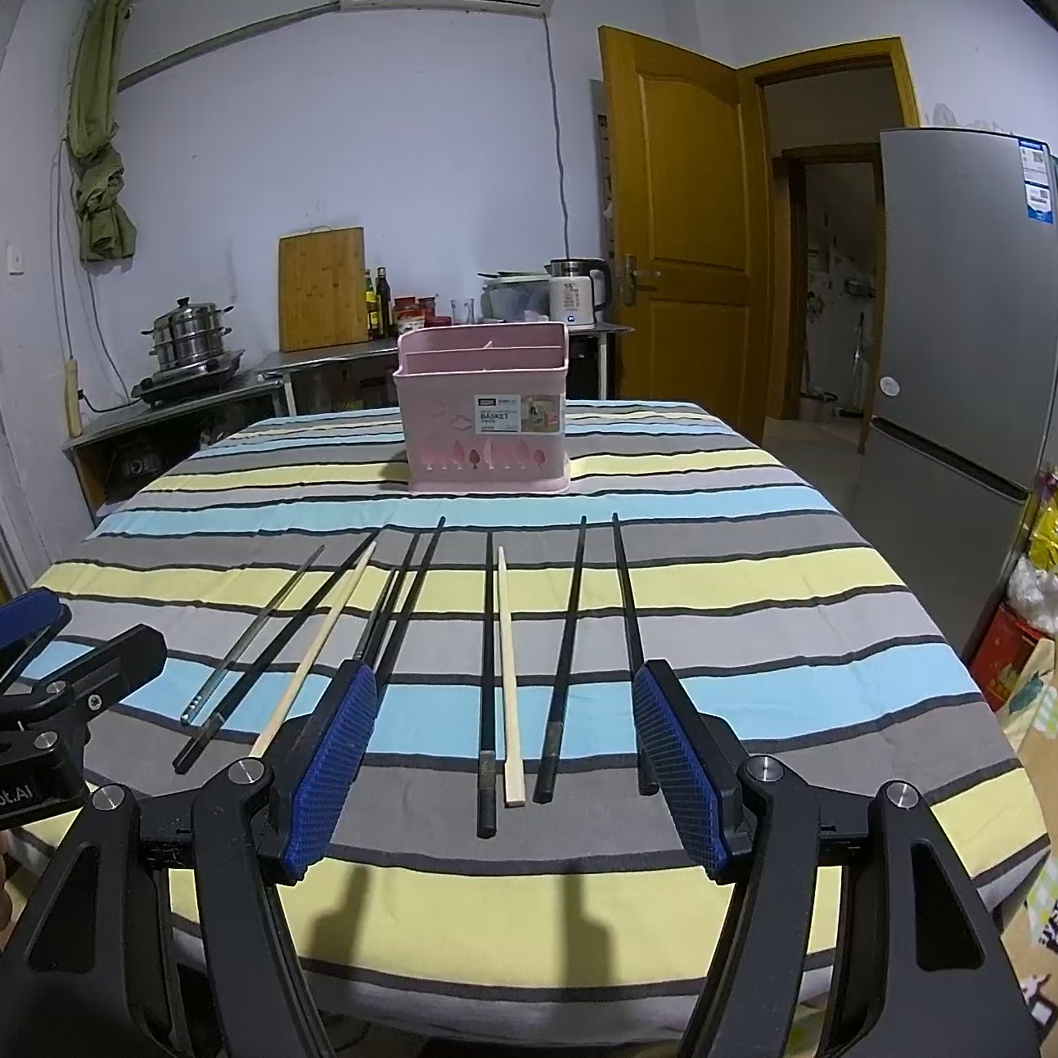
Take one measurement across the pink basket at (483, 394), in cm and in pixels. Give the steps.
Physical size ≈ 13.9 cm
Edge pixels: (400, 409), (564, 406)
Size in the image = √((564 − 400)² + (409 − 406)²) = 164 px
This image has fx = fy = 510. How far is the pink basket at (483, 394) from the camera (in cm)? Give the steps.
Distance from the camera = focal length × physical size / size in the image = 510 × 13.9 / 164 = 43.2 cm
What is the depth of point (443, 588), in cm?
31.3
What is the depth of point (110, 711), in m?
0.213
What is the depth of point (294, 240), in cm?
143.8
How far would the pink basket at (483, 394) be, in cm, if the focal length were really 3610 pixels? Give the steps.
Distance from the camera = focal length × physical size / size in the image = 3610 × 13.9 / 164 = 306.0 cm
